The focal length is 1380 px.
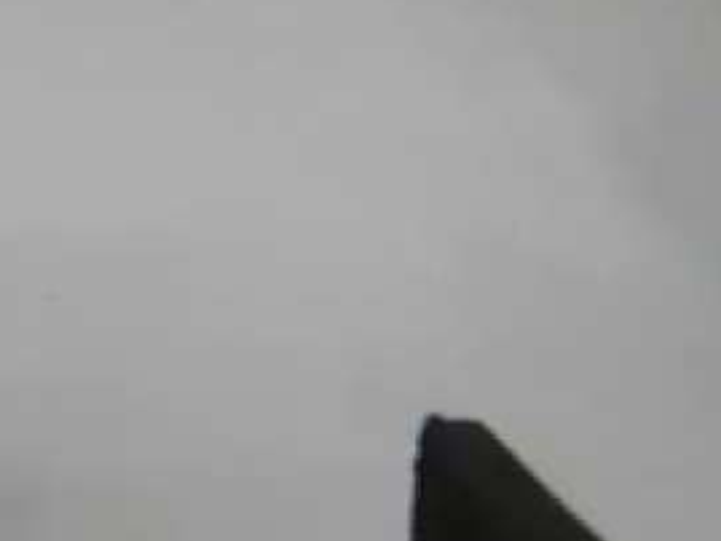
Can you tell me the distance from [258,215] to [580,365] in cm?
10.4

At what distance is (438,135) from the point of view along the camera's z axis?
1.451ft

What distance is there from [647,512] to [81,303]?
167 millimetres

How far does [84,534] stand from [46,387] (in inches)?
1.81

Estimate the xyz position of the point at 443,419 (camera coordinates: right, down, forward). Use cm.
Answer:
(2.2, 4.1, 38.9)

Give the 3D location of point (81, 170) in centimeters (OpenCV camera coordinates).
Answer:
(-8.8, -3.2, 43.0)

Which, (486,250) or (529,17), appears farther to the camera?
(529,17)

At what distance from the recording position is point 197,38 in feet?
1.51

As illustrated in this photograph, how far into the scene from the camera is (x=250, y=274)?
16.21 inches

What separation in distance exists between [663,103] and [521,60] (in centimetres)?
4.6

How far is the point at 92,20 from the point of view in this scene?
0.46 m

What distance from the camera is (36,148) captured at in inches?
17.06

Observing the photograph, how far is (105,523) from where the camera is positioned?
369 millimetres

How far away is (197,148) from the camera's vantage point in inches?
17.16

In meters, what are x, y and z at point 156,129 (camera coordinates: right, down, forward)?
(-0.065, -0.045, 0.439)

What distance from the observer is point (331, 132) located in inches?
17.37

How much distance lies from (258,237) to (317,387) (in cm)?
5.3

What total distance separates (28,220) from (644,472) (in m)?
0.19

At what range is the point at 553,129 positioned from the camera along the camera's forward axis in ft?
1.46
